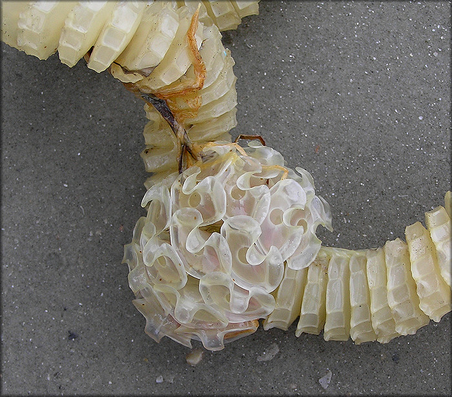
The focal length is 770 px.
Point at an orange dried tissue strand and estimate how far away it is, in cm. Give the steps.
Position in the image: (197, 67)
Opposite edges: (181, 95), (199, 4)
Apparent span = √((199 - 181)² + (95 - 4)²) = 93 px
Physical span ≈ 3.0 cm
Depth = focal length · physical span / apparent span = 770 · 3.0 / 93 = 24.8 cm
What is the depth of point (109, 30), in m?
0.229
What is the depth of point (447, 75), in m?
0.298
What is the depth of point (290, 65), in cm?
29.9
